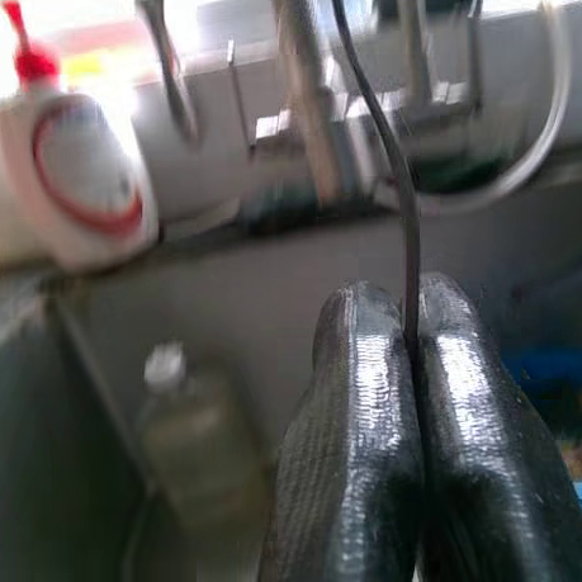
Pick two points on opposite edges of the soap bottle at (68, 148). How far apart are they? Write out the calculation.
Real size ~ 16.2 cm
Edges: (37, 44), (104, 266)
Apparent size = sqrt((104 - 37)**2 + (266 - 44)**2) = 232 px
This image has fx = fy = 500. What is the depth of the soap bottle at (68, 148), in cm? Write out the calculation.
Distance = focal length * real size / apparent size = 500 * 16.2 / 232 = 34.9 cm
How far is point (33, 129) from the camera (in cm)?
34.5
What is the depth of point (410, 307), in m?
0.08
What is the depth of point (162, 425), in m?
0.37
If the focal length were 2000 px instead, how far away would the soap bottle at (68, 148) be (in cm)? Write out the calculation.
Distance = focal length * real size / apparent size = 2000 * 16.2 / 232 = 139.7 cm
